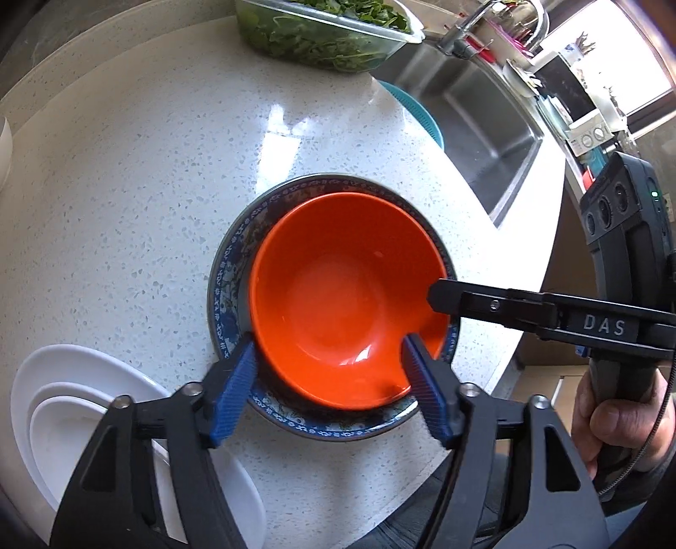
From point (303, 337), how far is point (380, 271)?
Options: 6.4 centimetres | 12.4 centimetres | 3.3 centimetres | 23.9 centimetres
6.4 centimetres
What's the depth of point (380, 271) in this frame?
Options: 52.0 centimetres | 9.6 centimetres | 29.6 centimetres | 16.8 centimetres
16.8 centimetres
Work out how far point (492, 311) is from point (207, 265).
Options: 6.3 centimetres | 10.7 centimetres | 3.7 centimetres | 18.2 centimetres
18.2 centimetres
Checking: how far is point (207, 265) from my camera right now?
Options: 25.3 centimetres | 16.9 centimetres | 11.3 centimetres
16.9 centimetres
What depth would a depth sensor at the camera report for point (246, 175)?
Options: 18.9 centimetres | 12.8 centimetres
18.9 centimetres
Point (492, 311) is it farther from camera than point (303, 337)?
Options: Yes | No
No
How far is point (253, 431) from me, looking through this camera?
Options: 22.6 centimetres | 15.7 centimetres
15.7 centimetres
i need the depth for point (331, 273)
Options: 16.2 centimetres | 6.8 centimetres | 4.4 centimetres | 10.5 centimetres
16.2 centimetres
